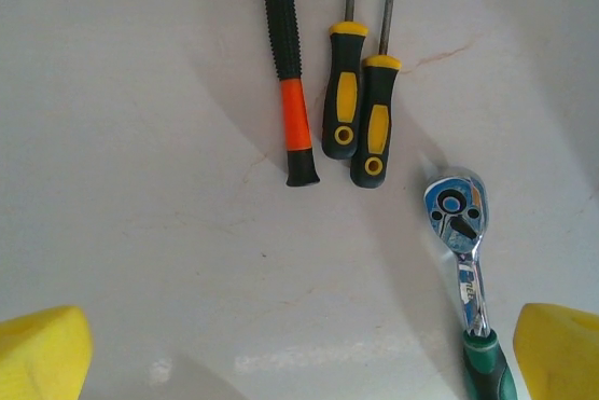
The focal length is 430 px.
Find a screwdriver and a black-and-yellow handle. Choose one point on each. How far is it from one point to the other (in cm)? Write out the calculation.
Screwdriver: at (280, 11), depth ≈ 18.2 cm
Black-and-yellow handle: at (343, 95), depth ≈ 18.8 cm
Offset across the image ≈ 4.5 cm
Depth offset = 18.8 - 18.2 = 0.6 cm
Distance = sqrt(offset across the image^2 + depth offset^2) = sqrt(4.5^2 + 0.6^2) = 4.5 cm
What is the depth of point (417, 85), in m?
0.206
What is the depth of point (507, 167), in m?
0.219
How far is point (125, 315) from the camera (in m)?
0.204
